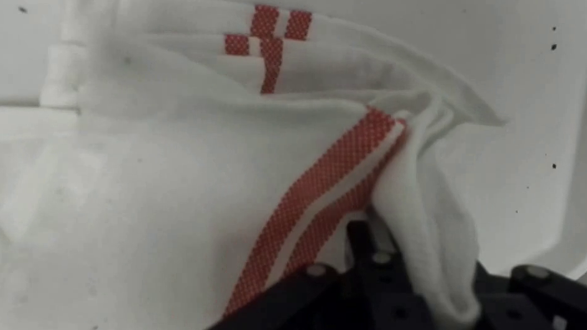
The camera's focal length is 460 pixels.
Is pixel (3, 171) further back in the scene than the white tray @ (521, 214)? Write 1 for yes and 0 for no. 0
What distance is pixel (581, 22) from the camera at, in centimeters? ~25 cm
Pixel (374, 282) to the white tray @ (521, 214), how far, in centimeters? ~23 cm
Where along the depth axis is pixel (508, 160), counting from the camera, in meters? ~0.28 m
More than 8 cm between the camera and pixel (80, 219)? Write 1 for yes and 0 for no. 1
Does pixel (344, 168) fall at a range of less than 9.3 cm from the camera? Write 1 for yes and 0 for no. 0
